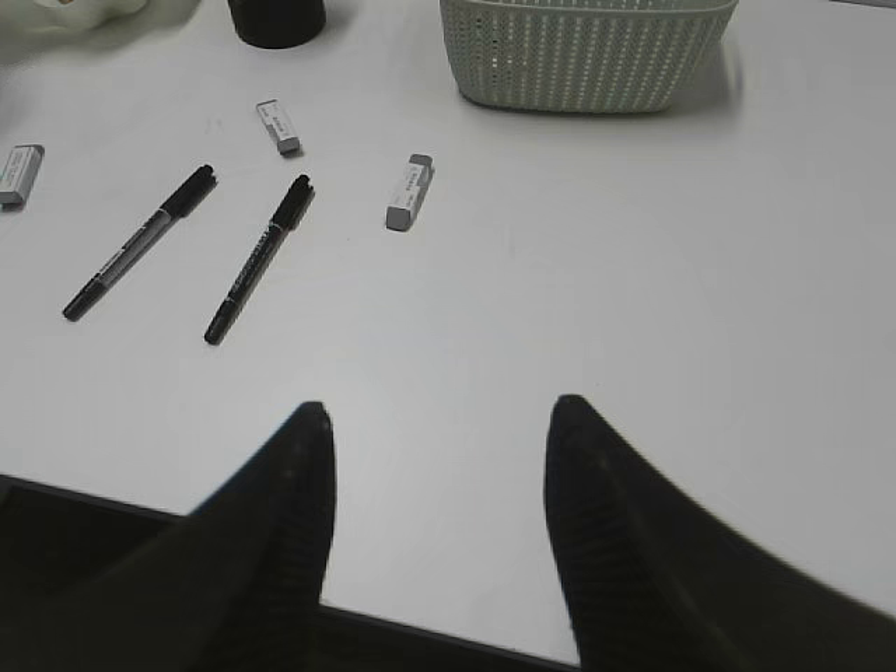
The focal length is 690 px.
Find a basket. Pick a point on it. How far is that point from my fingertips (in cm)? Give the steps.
Where the fingertips would meet: pixel (443, 454), depth ≈ 12.1 cm
Basket: pixel (588, 58), depth ≈ 47.5 cm
Forward = object depth − fingertip depth = 47.5 − 12.1 = 35.4 cm
Right of the fingertips ≈ 9.6 cm
Down from the fingertips ≈ -19.9 cm
Total distance = √(forward² + right² + down²) = √(35.4² + 9.6² + (-19.9)²) = 41.7 cm
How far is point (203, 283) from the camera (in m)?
0.428
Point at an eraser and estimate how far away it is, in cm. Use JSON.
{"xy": [408, 191], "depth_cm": 46.1}
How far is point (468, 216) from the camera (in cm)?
46.3
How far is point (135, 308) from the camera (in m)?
0.417
